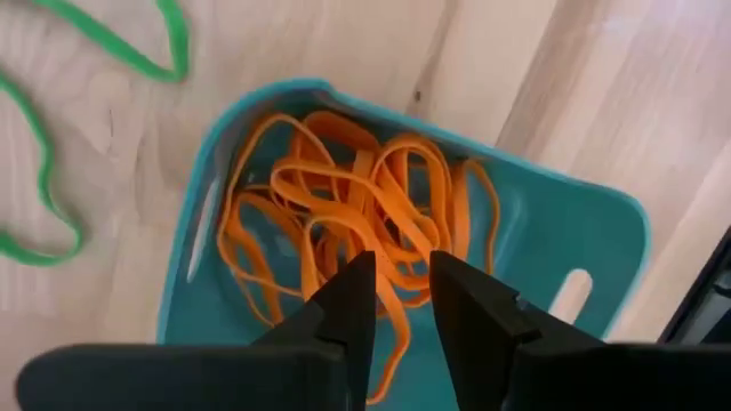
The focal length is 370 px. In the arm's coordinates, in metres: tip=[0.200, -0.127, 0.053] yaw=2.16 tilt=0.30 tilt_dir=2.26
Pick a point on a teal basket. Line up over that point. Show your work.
Teal basket: at (571, 247)
Spot straight below the gripper: (371, 236)
Gap right in the image ≈ 0.101 m
Gap up in the image ≈ -0.020 m
Image right, in the arm's axes = (cos(yaw), sin(yaw)) = (cos(2.16), sin(2.16)) = (-0.556, 0.831)
Image up, in the arm's axes = (-sin(yaw), cos(yaw)) = (-0.831, -0.556)
Move = gap right * image right + gap up * image up = 0.101 * (-0.556, 0.831) + (-0.020) * (-0.831, -0.556) = (-0.040, 0.095) m
Goal = tip + move = (0.200, -0.127) + (-0.040, 0.095) = (0.160, -0.032) m
Distance to move = sqrt((-0.040)^2 + 0.095^2) = 0.103 m
Lined up before moving (within 0.02 m)? 0.103 >= 0.02, so no
